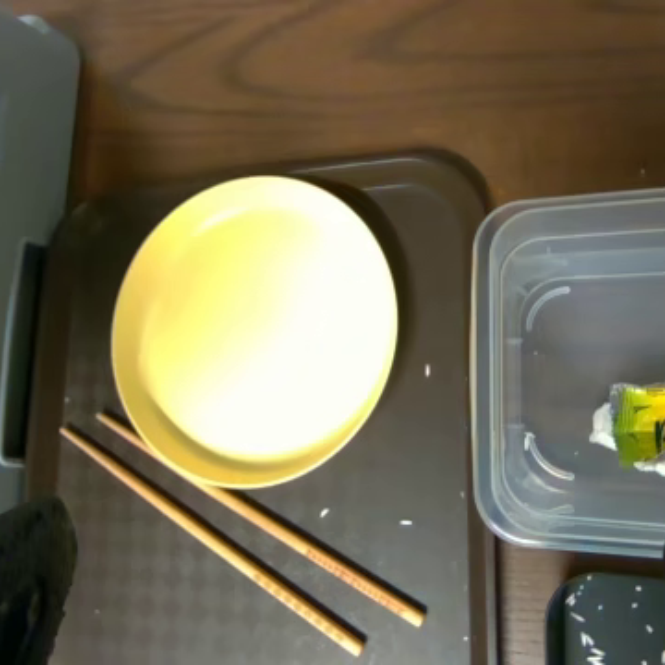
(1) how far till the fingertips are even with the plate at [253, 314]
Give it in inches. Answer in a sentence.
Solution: In the pointing direction, the distance still to close between the jaws and the plate at [253, 314] is 10.7 in.
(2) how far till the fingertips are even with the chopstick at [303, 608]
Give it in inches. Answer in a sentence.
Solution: In the pointing direction, the distance still to close between the jaws and the chopstick at [303, 608] is 6.7 in.
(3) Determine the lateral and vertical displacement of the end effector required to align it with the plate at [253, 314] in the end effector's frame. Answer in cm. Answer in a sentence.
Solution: The sideways and vertical offset from the gripper's axis to the plate at [253, 314] is 6.9 cm left and 7.6 cm down.
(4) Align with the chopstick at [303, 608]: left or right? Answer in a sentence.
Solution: Compared with the jaws, the chopstick at [303, 608] is off to the left.
